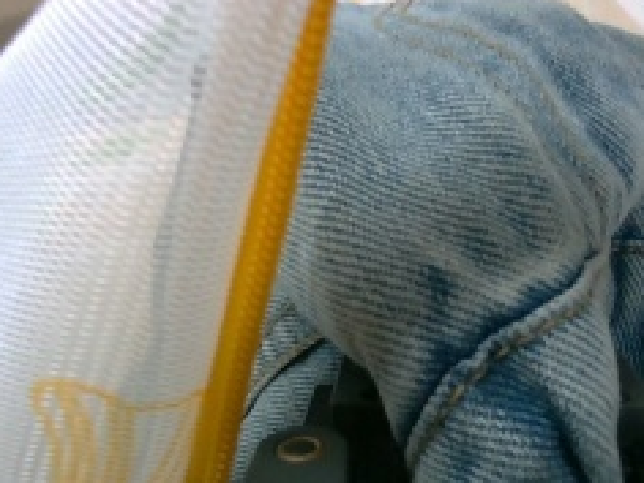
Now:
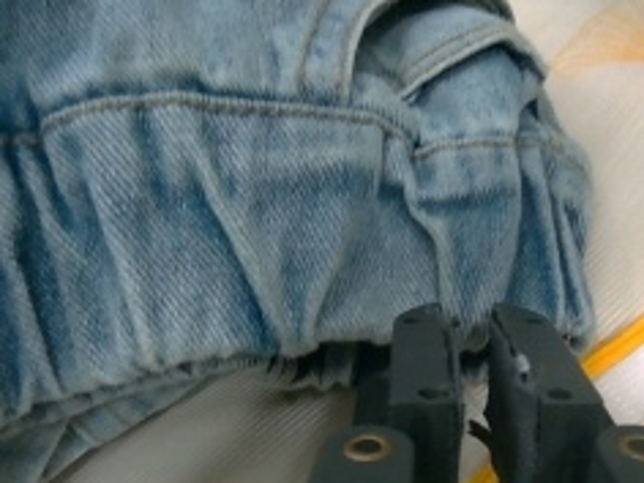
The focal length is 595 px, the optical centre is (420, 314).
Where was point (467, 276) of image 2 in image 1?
out of view
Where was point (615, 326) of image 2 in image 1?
out of view
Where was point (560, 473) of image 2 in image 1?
on the gripper
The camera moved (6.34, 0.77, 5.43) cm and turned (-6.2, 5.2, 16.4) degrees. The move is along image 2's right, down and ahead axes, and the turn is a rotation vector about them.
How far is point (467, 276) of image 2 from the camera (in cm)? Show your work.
Match in image 1: out of view, so can't triangulate
Depth ≈ 10.5 cm
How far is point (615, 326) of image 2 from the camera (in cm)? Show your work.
Match in image 1: out of view, so can't triangulate
Depth ≈ 13.8 cm
